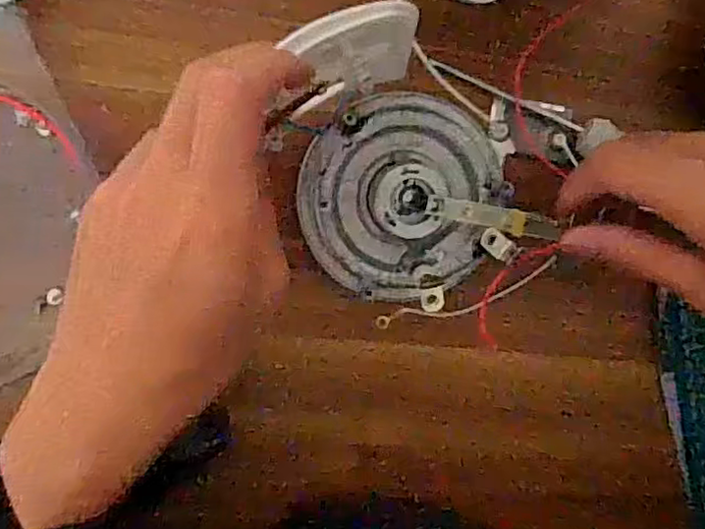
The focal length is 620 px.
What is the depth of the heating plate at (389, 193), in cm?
32.9
